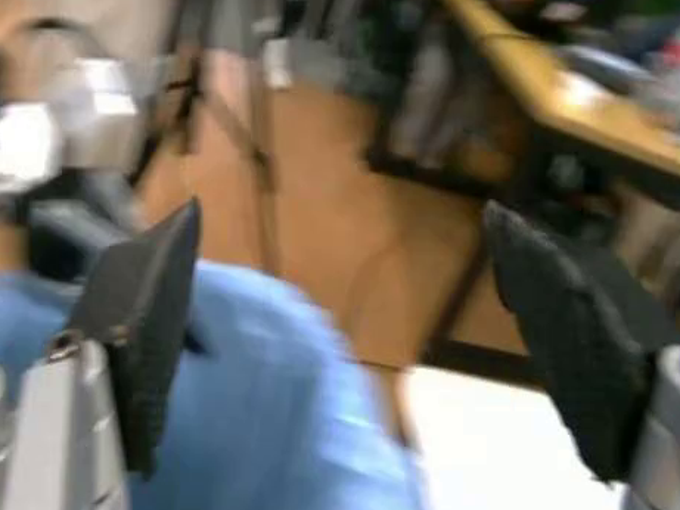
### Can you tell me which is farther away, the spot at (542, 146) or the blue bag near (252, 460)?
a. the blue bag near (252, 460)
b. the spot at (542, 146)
b.

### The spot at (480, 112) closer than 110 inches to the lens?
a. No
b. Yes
b.

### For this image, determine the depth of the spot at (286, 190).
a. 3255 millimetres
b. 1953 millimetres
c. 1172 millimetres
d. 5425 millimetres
b.

